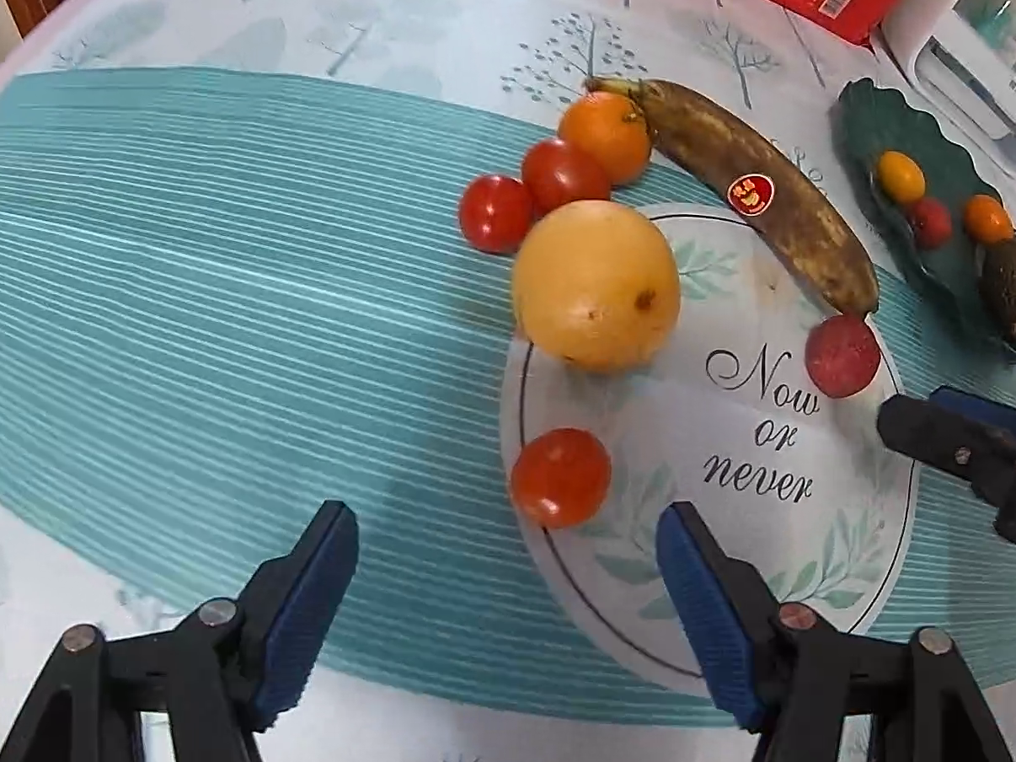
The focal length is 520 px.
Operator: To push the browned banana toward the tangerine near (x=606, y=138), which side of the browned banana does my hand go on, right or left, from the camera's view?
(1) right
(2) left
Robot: 1
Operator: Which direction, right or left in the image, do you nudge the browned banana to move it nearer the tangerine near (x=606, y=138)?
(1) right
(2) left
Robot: 2
